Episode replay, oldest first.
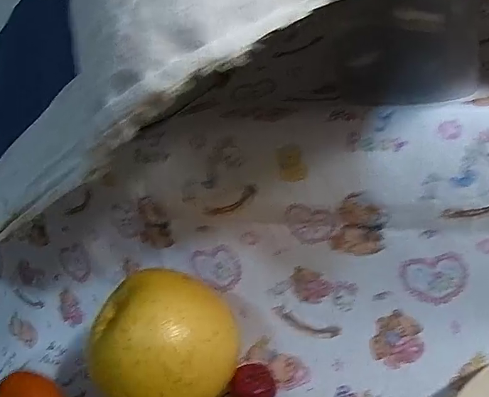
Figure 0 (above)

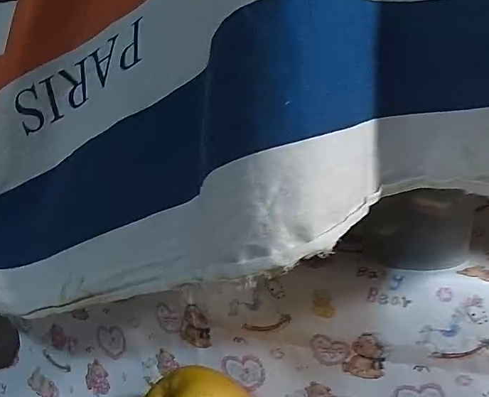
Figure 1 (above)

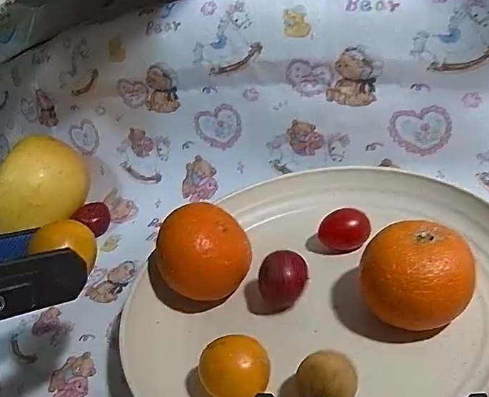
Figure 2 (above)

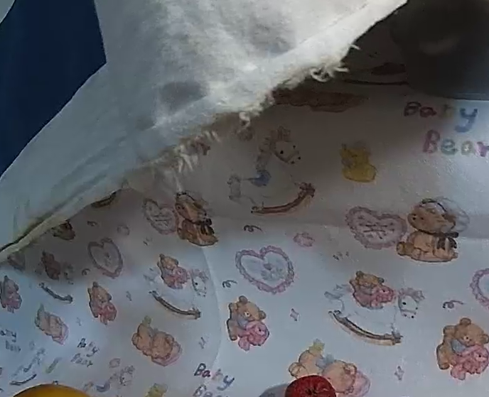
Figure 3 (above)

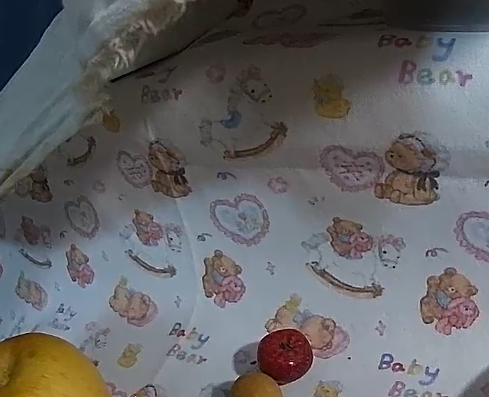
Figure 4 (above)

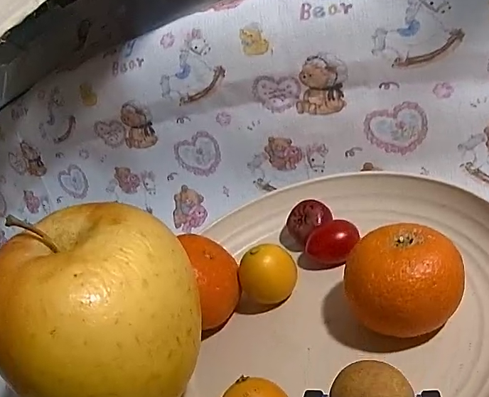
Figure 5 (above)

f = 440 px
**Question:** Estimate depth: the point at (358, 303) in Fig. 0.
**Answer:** Roughly 23.5 cm.

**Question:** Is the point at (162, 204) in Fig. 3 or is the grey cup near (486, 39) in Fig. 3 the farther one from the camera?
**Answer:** Probably the point at (162, 204) in Fig. 3.

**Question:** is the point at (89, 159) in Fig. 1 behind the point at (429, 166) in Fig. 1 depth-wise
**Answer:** yep

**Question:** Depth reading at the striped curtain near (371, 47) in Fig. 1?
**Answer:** 20.3 cm from the camera.

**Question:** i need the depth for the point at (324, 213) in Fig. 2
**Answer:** The depth is 25.4 cm.

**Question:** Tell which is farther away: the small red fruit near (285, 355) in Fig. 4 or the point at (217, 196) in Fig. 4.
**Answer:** I'd go with the point at (217, 196) in Fig. 4.

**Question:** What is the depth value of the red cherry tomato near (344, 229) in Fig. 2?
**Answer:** Estimated at 22.0 cm.

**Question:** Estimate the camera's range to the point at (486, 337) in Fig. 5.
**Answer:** It's about 15.0 cm away.

